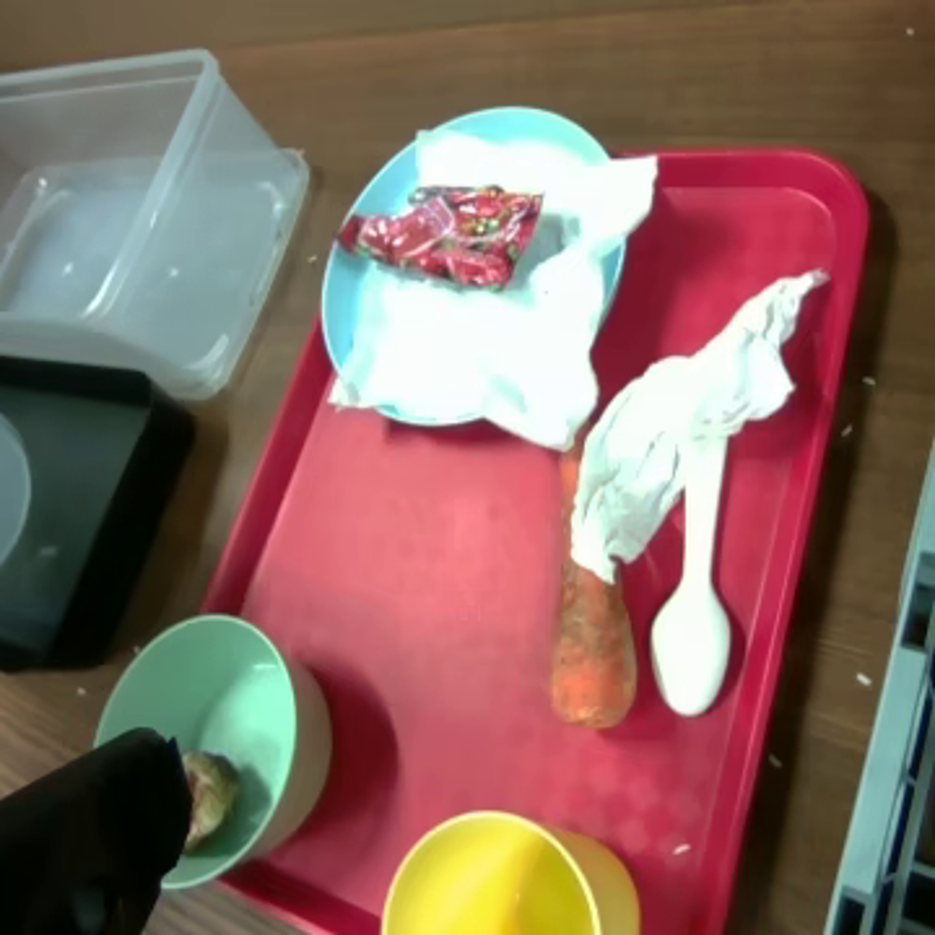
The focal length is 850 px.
* **the red tray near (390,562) forward separation from the gripper tips along the gripper's pointing direction:** 30.0 cm
* **lateral gap from the fingertips to the yellow cup:** left 2.0 cm
* **remaining gripper advance to the white spoon:** 22.4 cm
* **lateral correction for the mint-green bowl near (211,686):** left
* **depth to the mint-green bowl:** 43.1 cm
* **fingertip distance (the carrot):** 24.9 cm
* **the white spoon lateral side relative to the gripper:** right
